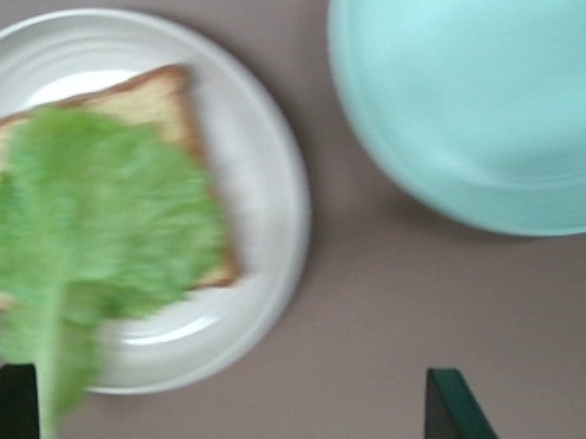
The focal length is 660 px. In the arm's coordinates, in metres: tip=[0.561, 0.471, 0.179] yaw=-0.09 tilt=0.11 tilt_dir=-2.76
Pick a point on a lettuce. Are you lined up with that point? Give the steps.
Lettuce: pixel (101, 229)
Where the gripper would land: (290, 211)
Error right in the picture ≈ -0.087 m
Error up in the picture ≈ -0.004 m
Picture right, in the arm's axes = (cos(yaw), sin(yaw)) = (cos(-0.09), sin(-0.09)) = (0.996, -0.090)
Picture up, in the arm's axes = (-sin(yaw), cos(yaw)) = (0.090, 0.996)
Move = error right * picture right + error up * picture up = -0.087 * (0.996, -0.090) + (-0.004) * (0.090, 0.996) = (-0.087, 0.004) m
Target = tip + move = (0.561, 0.471) + (-0.087, 0.004) = (0.474, 0.475) m
Distance to move = sqrt((-0.087)^2 + 0.004^2) = 0.087 m
Lined up (within 0.02 m)? 0.087 >= 0.02, so no
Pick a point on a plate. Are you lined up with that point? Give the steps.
Plate: pixel (564, 16)
Where the gripper would land: (290, 211)
Error right in the picture ≈ 0.130 m
Error up in the picture ≈ 0.091 m
Picture right, in the arm's axes = (cos(yaw), sin(yaw)) = (cos(-0.09), sin(-0.09)) = (0.996, -0.090)
Picture up, in the arm's axes = (-sin(yaw), cos(yaw)) = (0.090, 0.996)
Move = error right * picture right + error up * picture up = 0.130 * (0.996, -0.090) + 0.091 * (0.090, 0.996) = (0.138, 0.079) m
Target = tip + move = (0.561, 0.471) + (0.138, 0.079) = (0.699, 0.550) m
Distance to move = sqrt(0.138^2 + 0.079^2) = 0.159 m
Lined up (within 0.02 m)? 0.159 >= 0.02, so no
